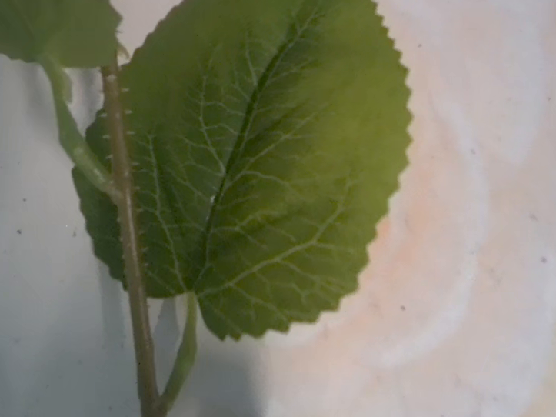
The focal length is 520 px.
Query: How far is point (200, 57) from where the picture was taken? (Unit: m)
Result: The depth is 0.113 m.
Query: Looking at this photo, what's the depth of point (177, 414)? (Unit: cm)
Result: That's 12.1 cm.
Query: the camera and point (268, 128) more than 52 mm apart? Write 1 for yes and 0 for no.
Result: 1
